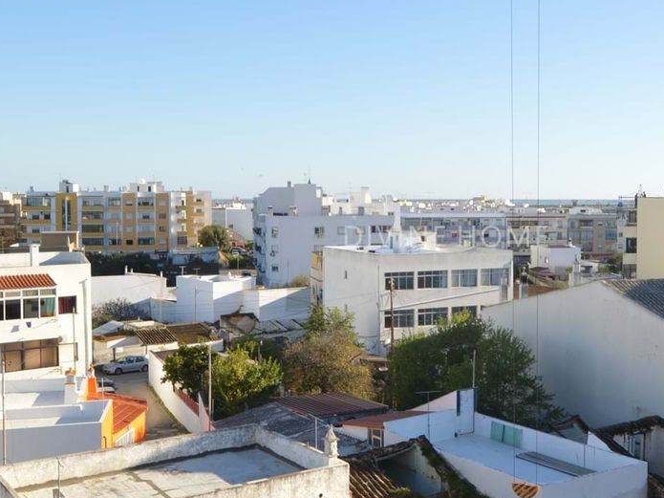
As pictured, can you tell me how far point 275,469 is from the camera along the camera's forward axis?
18595 millimetres

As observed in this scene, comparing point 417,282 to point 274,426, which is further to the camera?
point 417,282

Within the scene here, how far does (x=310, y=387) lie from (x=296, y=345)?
9.38 feet

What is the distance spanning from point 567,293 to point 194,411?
43.0ft

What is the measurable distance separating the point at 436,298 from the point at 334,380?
13235 millimetres

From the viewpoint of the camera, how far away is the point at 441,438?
21.8 m

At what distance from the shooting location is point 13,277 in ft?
116

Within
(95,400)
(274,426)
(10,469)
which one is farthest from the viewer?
(95,400)

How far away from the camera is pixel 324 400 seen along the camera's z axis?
28172 mm

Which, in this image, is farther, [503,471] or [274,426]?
[274,426]

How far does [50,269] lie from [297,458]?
68.5 feet

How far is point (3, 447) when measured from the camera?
2342 centimetres

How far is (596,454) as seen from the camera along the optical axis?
19.6 m

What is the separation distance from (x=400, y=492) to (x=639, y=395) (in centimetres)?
1150

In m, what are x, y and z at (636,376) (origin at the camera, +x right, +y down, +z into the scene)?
(9.19, 3.85, 26.80)

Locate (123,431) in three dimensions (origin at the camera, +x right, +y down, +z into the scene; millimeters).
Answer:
(-5647, 5114, 26841)

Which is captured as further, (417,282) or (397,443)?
(417,282)

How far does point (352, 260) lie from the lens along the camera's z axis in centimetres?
4727

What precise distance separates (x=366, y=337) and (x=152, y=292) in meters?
20.1

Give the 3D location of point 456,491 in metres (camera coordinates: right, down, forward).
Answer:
(2.53, 4.85, 18.28)

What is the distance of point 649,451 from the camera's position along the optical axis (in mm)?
23601

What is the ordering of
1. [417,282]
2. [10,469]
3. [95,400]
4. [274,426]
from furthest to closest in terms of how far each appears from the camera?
1. [417,282]
2. [95,400]
3. [274,426]
4. [10,469]

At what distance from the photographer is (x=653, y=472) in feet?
75.5
